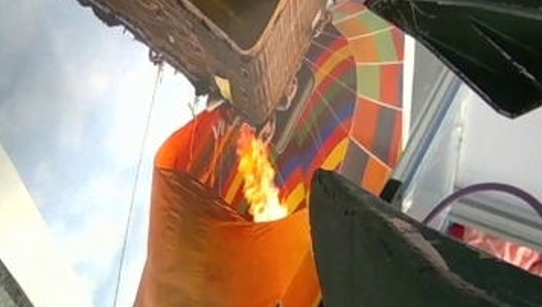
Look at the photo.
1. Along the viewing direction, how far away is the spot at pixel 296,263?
about 38.0 cm
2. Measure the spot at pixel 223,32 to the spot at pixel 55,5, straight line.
about 8.3 cm
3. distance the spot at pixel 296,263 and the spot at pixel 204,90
about 18.0 cm
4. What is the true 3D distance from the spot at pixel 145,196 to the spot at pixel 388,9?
about 14.1 cm
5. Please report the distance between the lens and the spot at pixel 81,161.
about 17.5 cm
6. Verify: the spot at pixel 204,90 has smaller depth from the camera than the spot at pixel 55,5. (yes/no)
no
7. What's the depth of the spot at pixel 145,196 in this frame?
about 21.1 cm
